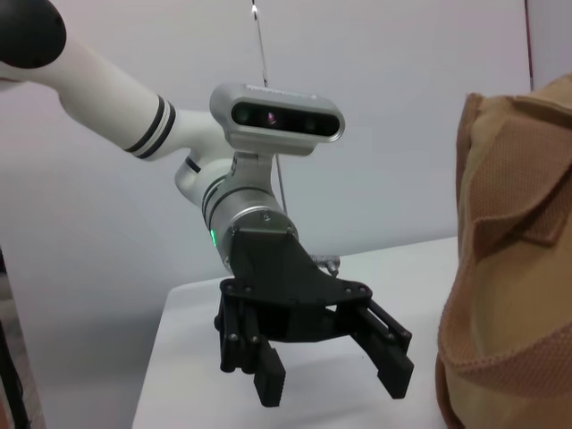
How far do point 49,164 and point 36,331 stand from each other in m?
0.251

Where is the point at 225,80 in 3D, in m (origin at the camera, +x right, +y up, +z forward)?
(-0.097, 0.197, 0.790)

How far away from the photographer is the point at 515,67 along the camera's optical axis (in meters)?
0.825

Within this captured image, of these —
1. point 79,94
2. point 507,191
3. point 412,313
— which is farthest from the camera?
point 412,313

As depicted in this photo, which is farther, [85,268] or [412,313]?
[85,268]

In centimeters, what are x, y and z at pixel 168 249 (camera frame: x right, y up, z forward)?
(-18.5, -5.1, 81.0)

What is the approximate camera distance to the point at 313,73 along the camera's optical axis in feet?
2.623

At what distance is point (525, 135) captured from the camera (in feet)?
1.003

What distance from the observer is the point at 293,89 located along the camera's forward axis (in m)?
0.802

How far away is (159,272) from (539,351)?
25.11 inches

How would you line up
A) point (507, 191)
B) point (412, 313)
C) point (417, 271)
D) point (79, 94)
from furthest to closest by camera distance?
1. point (417, 271)
2. point (412, 313)
3. point (79, 94)
4. point (507, 191)

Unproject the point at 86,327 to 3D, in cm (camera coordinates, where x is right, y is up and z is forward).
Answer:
(-30.9, -16.8, 81.9)

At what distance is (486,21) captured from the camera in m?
0.811

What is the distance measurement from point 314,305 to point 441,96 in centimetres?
58.6

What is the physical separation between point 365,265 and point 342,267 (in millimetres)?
33

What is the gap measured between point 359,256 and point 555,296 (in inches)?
20.37

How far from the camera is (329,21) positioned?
0.790m

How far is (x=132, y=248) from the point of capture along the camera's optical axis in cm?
80.5

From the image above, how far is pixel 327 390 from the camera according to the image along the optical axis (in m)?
0.458

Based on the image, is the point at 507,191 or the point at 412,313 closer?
the point at 507,191

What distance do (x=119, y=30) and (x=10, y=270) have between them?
37.9 cm

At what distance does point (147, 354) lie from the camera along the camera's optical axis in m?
0.833

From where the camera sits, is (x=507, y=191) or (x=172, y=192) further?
(x=172, y=192)
